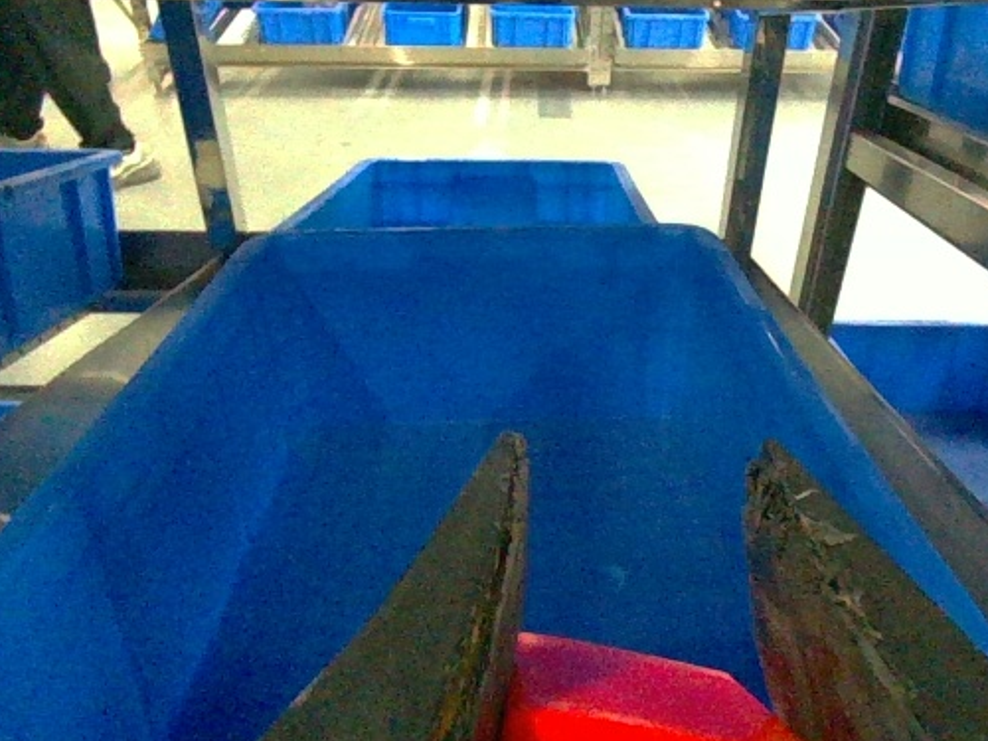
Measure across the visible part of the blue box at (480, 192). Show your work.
Physical size ≈ 33.8 cm
Edges: (318, 196), (636, 190)
Apparent size = √((636 − 318)² + (196 − 190)²) = 318 px
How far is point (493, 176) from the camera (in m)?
1.023
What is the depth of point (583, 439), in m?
0.604
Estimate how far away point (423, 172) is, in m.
1.014
